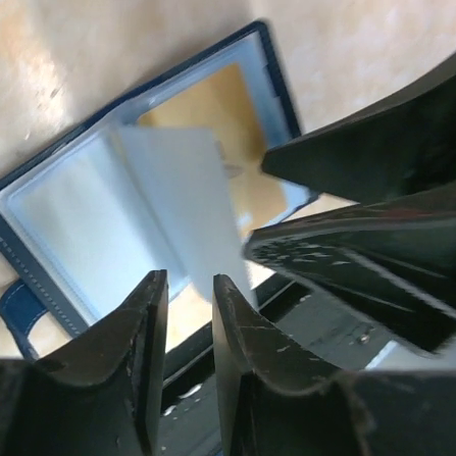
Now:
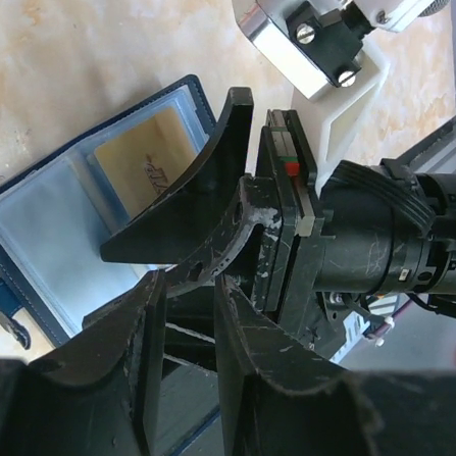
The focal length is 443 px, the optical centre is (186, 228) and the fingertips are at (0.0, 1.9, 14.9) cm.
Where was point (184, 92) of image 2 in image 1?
[252, 42]
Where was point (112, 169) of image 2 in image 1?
[159, 143]
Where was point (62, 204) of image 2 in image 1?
[97, 188]
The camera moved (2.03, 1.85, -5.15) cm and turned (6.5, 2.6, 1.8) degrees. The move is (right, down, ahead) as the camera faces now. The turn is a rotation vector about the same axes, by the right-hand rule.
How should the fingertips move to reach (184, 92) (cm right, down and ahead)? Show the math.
Same point in image 1: (252, 42)
Lens distortion: small
Corrected for the turn = (252, 42) rotated by (-6.5, -2.6, -1.8) degrees = (225, 98)
Disparity in x = 225 − 184 = 41 px
Pixels from centre = 225 − 186 = 39 px
Depth = (focal length × move right − pixels from centre × move ahead) / disparity = (443 × 2.03 − 39 × (-5.15)) / 41 = (899.29 − (-200.85)) / 41 = 1100.14 / 41 = 26.8 cm
Right of the camera = (x − centre x) × depth / focal length = (184 − 186) × 26.8 / 443 = -0.1 cm
Down from the camera = (y − centre y) × depth / focal length = (92 − 228) × 26.8 / 443 = -8.2 cm
From the fingertips = (right, down, depth) − fingertips = (-0.1, -8.2, 26.8) − (0.0, 1.9, 14.9) = (-0.1, -10.1, 11.9) cm
Between the fingers? no
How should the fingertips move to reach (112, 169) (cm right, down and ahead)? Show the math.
Same point in image 1: (159, 143)
Lens distortion: small
Corrected for the turn = (159, 143) rotated by (-6.5, -2.6, -1.8) degrees = (137, 195)
Disparity in y = 195 − 169 = 26 px
Pixels from centre = 195 − 228 = -33 px
Depth = (focal length × move down − pixels from centre × move ahead) / disparity = (443 × 1.85 − (-33) × (-5.15)) / 26 = (819.55 − 169.95) / 26 = 649.6 / 26 = 25.0 cm
Right of the camera = (x − centre x) × depth / focal length = (112 − 186) × 25.0 / 443 = -4.2 cm
Down from the camera = (y − centre y) × depth / focal length = (169 − 228) × 25.0 / 443 = -3.3 cm
From the fingertips = (right, down, depth) − fingertips = (-4.2, -3.3, 25.0) − (0.0, 1.9, 14.9) = (-4.2, -5.2, 10.1) cm
Between the fingers? no
